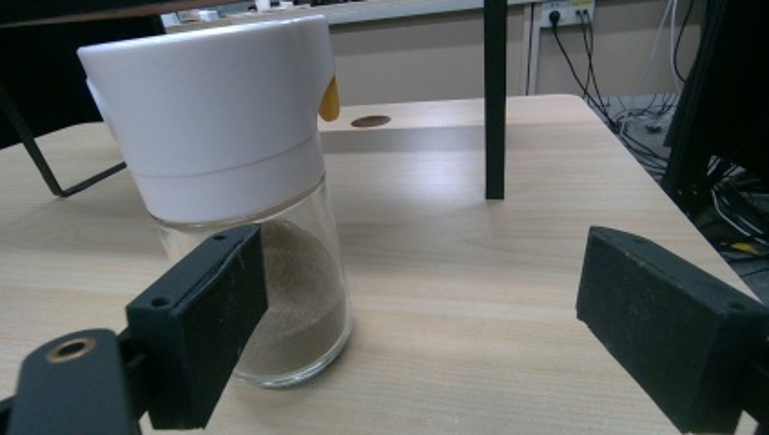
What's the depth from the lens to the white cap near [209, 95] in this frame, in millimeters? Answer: It's roughly 93 millimeters from the lens.
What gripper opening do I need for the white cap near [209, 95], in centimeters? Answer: Maybe 5.2 centimeters.
